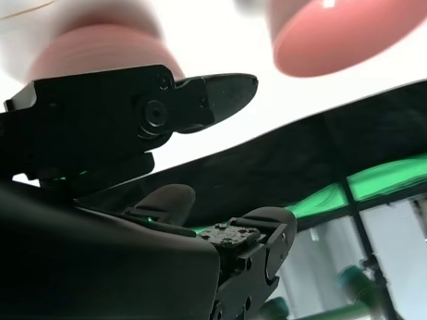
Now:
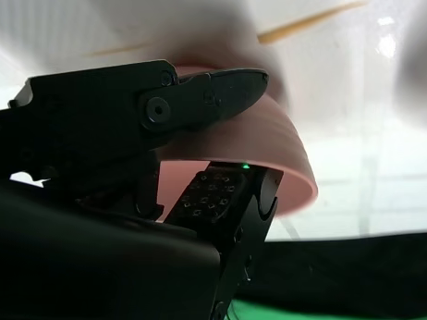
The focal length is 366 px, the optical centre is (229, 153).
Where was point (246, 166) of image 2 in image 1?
hidden
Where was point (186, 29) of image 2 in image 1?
out of view
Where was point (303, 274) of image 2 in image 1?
[211, 193]
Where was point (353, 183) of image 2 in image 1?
hidden
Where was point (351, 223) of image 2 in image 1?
[235, 129]
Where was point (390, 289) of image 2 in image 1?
[281, 183]
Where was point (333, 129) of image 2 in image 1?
[199, 47]
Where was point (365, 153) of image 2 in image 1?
[227, 63]
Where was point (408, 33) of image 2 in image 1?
out of view
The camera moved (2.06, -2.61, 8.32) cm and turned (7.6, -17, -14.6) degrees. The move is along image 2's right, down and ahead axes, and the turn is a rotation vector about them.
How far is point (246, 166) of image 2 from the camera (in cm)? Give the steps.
Same point in image 1: hidden, so can't triangulate
Estimated depth ~ 13.3 cm
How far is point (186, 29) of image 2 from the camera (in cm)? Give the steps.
Same point in image 1: out of view, so can't triangulate
Estimated depth ~ 16.0 cm
